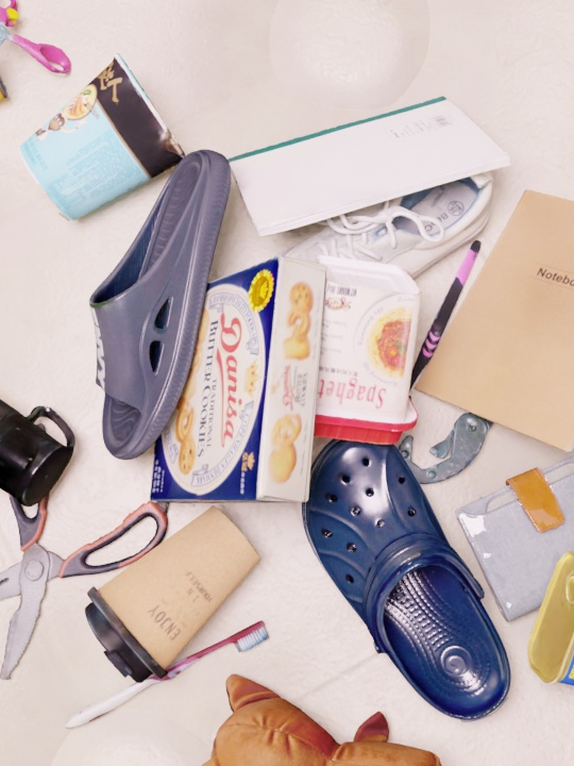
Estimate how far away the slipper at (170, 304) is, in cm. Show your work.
Opposite edges: (187, 154), (117, 459)
Real size across the view ≈ 25.9 cm
Size in pixels = √((187 - 117)² + (459 - 154)²) = 313 px
Focal length ≈ 980 px
Distance from the camera = focal length × real size / size in pixels = 980 × 25.9 / 313 = 81.1 cm
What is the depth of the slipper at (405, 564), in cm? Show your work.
Opposite edges: (323, 446), (485, 715)
Real size across the view ≈ 25.2 cm
Size in pixels = √((485 - 323)² + (715 - 446)²) = 314 px
Distance from the camera = focal length × real size / size in pixels = 980 × 25.2 / 314 = 78.6 cm
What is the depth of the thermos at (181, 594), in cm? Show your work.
Opposite edges: (104, 654), (256, 550)
Real size across the view ≈ 15.0 cm
Size in pixels = √((256 - 104)² + (654 - 550)²) = 184 px
Distance from the camera = focal length × real size / size in pixels = 980 × 15.0 / 184 = 79.9 cm
